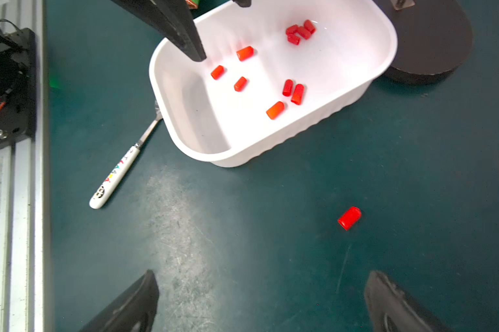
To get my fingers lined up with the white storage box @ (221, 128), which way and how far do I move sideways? left: 0.049 m
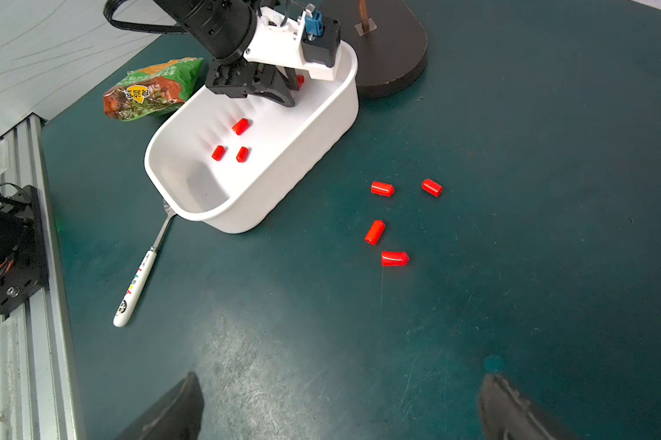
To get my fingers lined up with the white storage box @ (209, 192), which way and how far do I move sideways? left: 0.163 m
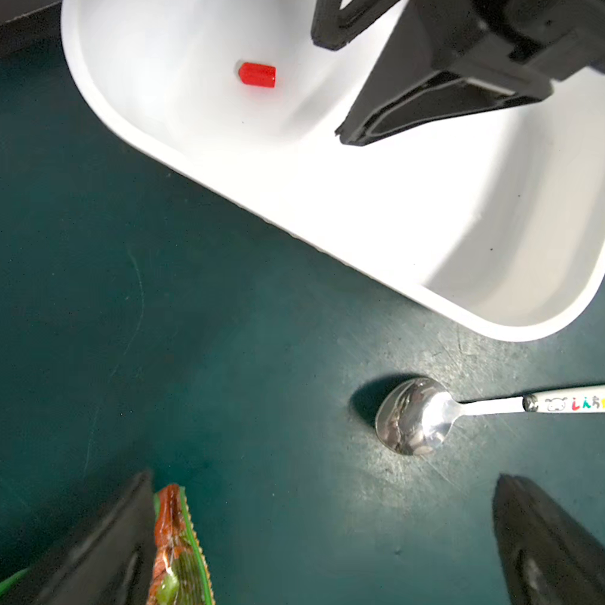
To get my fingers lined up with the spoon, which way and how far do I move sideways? right: 0.044 m
